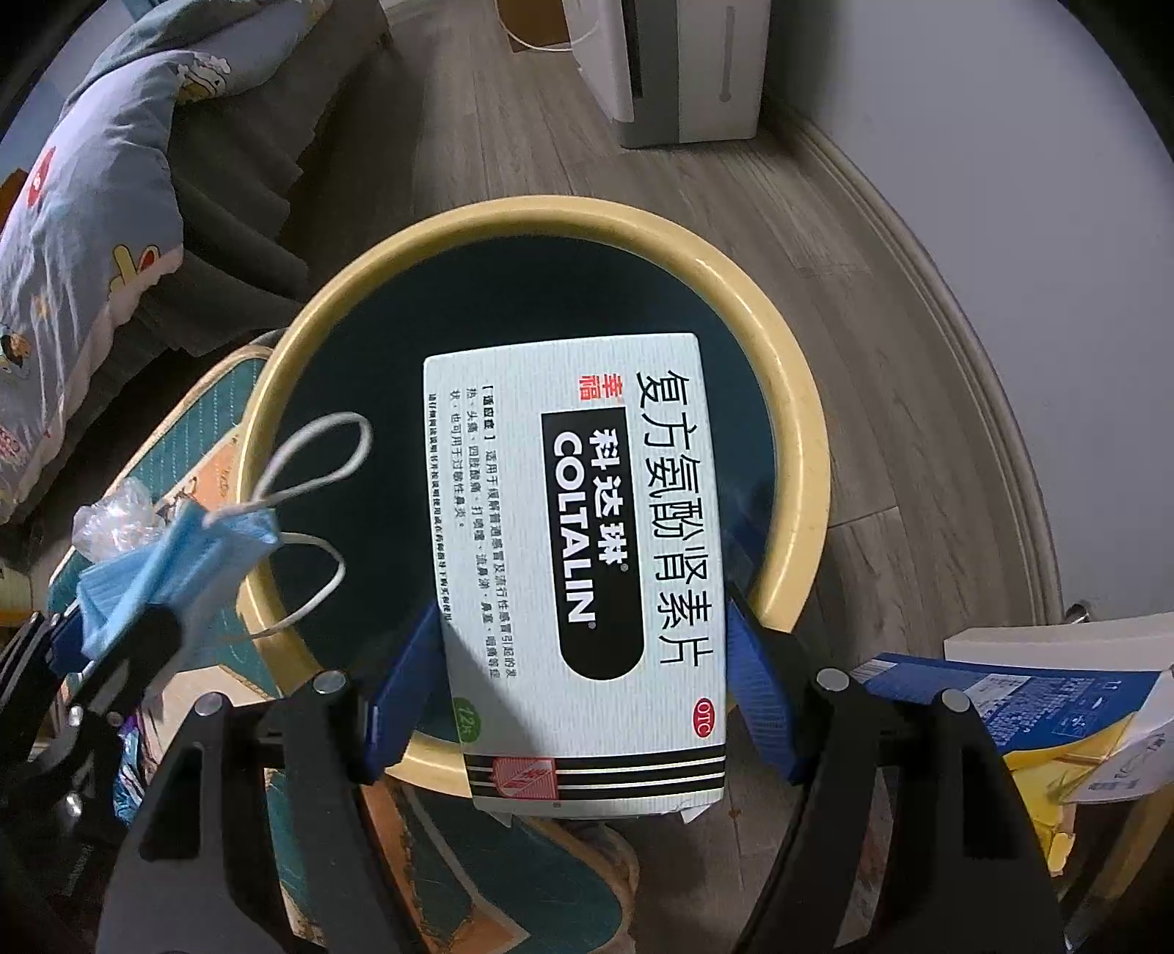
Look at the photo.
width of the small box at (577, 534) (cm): 6.9
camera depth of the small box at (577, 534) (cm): 10.4
